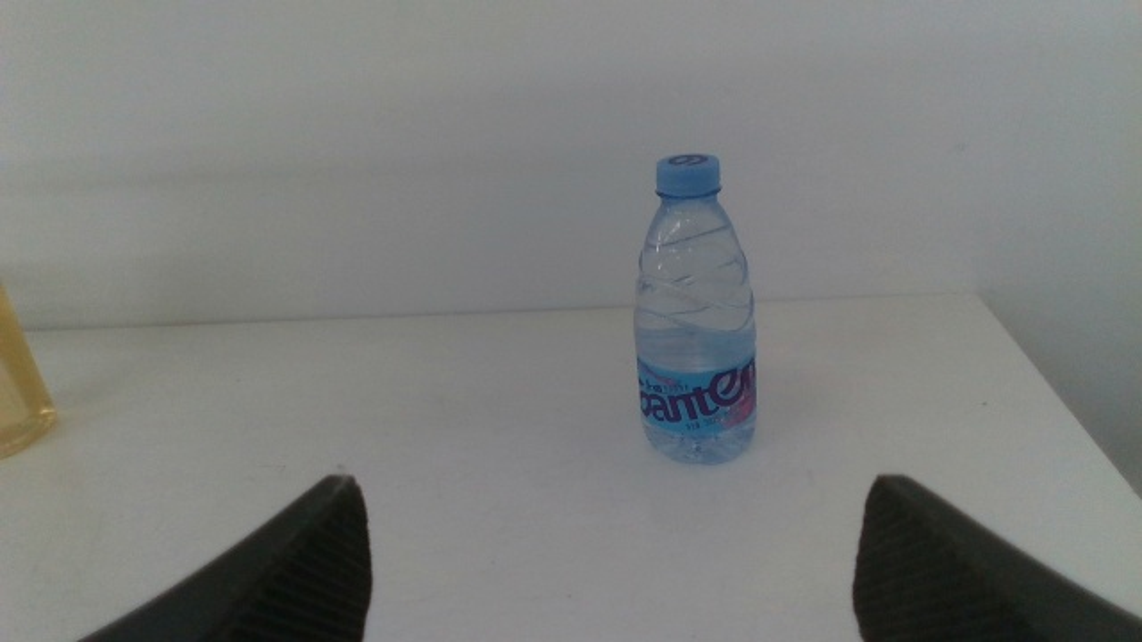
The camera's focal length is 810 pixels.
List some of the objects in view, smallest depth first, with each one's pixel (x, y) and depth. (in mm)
- clear plastic water bottle: [695, 343], 404 mm
- yellow translucent cup: [27, 412], 542 mm

